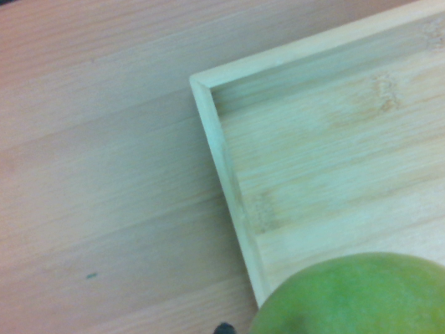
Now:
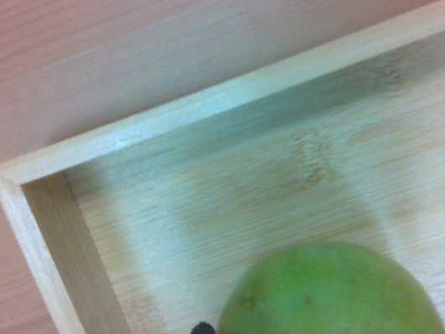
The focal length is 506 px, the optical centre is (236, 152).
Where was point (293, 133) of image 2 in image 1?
[371, 75]
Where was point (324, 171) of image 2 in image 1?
[392, 102]
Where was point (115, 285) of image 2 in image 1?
[241, 183]
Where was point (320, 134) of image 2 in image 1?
[390, 76]
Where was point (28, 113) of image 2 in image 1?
[187, 55]
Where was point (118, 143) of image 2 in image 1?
[274, 60]
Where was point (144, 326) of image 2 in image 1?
[260, 214]
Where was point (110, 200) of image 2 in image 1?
[242, 119]
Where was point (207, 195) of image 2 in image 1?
[310, 117]
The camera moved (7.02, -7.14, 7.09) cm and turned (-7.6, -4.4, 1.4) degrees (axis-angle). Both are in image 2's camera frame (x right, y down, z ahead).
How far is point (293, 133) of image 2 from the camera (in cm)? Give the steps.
Same point in image 1: (371, 75)
Lens distortion: small
With the camera's turn undone = (371, 75) rotated by (7.6, 4.4, -1.4) degrees = (416, -2)
Parallax in y = -2 - 133 = -135 px
Pixels from centre = -2 - 152 = -154 px
Depth = (focal length * move down - pixels from centre * move ahead) / parallax = (506 * (-7.14) - (-154) * 7.09) / (-135) = (-3612.84 - (-1091.86)) / (-135) = -2520.98 / (-135) = 18.7 cm
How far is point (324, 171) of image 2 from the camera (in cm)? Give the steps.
Same point in image 1: (392, 102)
Lens distortion: small
With the camera's turn undone = (392, 102) rotated by (7.6, 4.4, -1.4) degrees = (438, 26)
Parallax in y = 26 - 171 = -145 px
Pixels from centre = 26 - 152 = -126 px
Depth = (focal length * move down - pixels from centre * move ahead) / parallax = (506 * (-7.14) - (-126) * 7.09) / (-145) = (-3612.84 - (-893.34)) / (-145) = -2719.5 / (-145) = 18.8 cm
